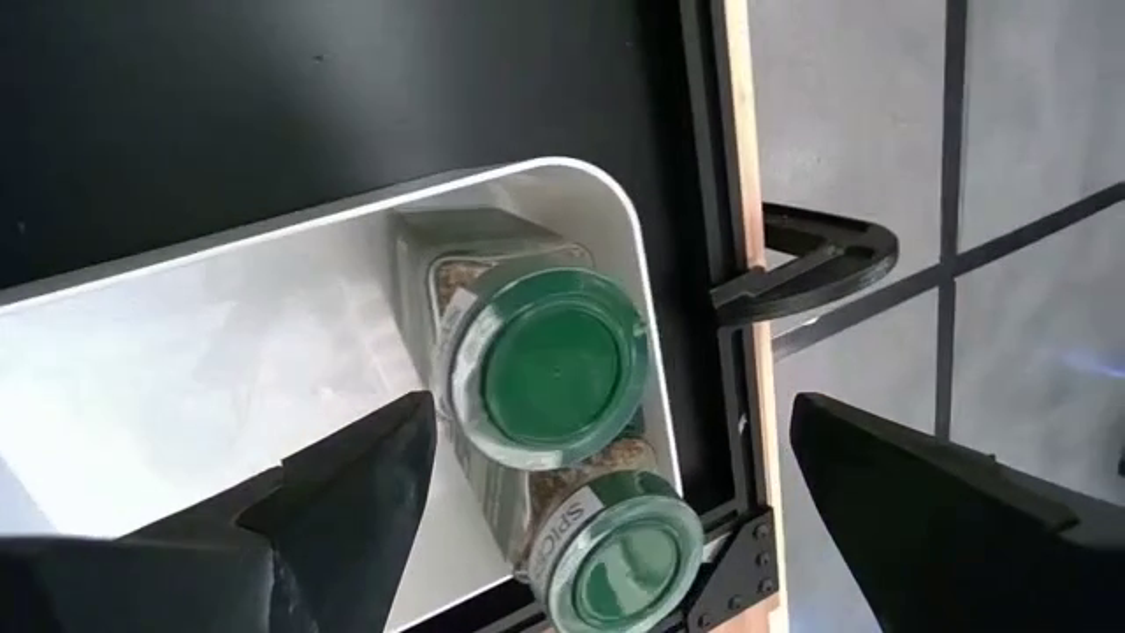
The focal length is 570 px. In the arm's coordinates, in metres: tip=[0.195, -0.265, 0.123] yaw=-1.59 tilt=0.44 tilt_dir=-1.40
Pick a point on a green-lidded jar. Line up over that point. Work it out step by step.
Green-lidded jar: pixel (540, 352)
Going straight down, the gripper lands at: (593, 392)
Offset right in the picture ≈ -0.011 m
Offset up in the picture ≈ 0.010 m
Picture right, in the arm's axes = (cos(yaw), sin(yaw)) = (cos(-1.59), sin(-1.59)) = (-0.019, -1.000)
Picture up, in the arm's axes = (-sin(yaw), cos(yaw)) = (1.000, -0.019)
Move = offset right · picture right + offset up · picture up = -0.011 · (-0.019, -1.000) + 0.010 · (1.000, -0.019) = (0.010, 0.011) m
Target = tip + move = (0.195, -0.265) + (0.010, 0.011) = (0.205, -0.254) m
Distance to move = √(0.010² + 0.011²) = 0.015 m
Already lined up (within 0.02 m)? 0.015 < 0.02, so yes
